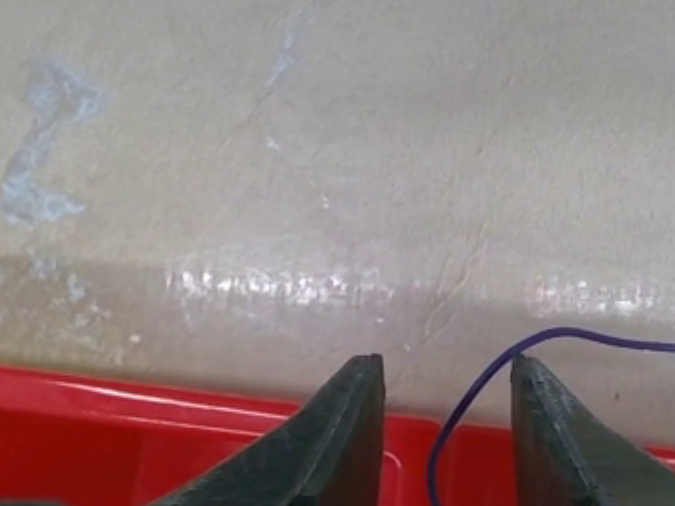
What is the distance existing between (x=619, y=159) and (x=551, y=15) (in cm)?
5.2

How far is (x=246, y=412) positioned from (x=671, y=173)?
0.145 metres

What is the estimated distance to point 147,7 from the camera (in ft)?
0.938

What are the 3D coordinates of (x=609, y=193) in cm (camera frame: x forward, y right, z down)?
(23.4, 8.3, -1.8)

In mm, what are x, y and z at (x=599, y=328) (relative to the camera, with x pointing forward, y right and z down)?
(230, 79, 23)

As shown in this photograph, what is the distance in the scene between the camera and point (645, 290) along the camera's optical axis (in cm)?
22.8

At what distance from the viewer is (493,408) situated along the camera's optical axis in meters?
0.236

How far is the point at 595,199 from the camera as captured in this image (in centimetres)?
23.5

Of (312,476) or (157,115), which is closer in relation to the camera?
(312,476)

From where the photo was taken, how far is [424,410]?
0.244 meters

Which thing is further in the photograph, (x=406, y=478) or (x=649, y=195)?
(x=649, y=195)

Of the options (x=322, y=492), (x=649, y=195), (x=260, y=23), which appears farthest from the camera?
(x=260, y=23)

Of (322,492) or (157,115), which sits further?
(157,115)

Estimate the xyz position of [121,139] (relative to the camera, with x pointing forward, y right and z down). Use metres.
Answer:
(0.283, -0.072, -0.038)

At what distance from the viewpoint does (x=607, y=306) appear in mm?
230

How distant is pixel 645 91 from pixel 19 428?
19.7cm

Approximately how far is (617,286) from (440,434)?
93 millimetres

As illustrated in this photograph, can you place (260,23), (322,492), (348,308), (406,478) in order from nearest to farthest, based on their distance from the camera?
(322,492)
(406,478)
(348,308)
(260,23)

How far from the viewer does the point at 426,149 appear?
252mm

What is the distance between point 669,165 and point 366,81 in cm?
10.0

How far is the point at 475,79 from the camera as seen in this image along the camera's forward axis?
25.0cm

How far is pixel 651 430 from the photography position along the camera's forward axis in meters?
0.223

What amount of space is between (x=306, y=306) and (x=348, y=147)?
5.3 cm
